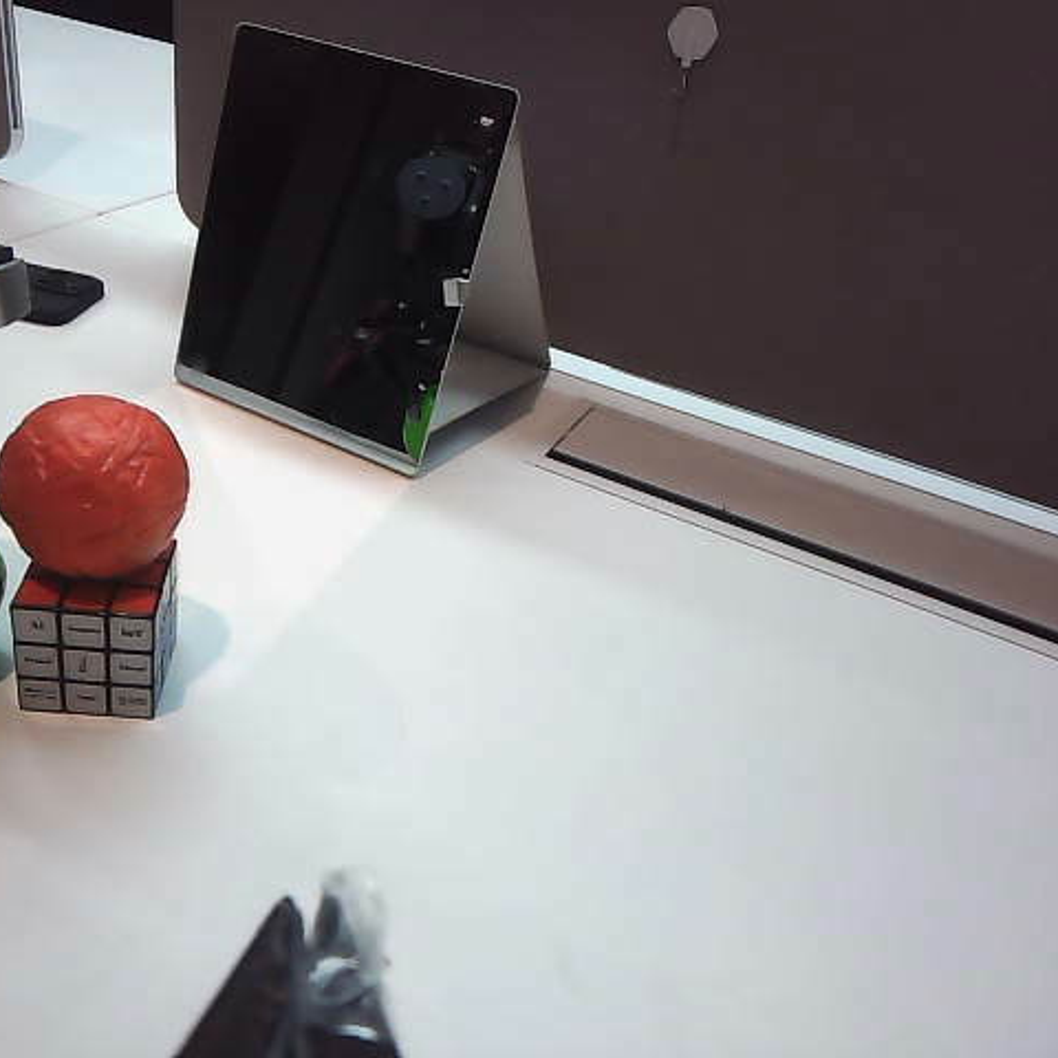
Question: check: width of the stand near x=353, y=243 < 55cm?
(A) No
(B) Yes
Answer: (B)

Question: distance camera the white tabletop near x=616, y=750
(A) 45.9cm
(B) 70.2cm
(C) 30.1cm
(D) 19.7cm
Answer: (A)

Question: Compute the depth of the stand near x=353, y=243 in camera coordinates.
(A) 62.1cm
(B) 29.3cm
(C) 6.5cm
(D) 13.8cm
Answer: (A)

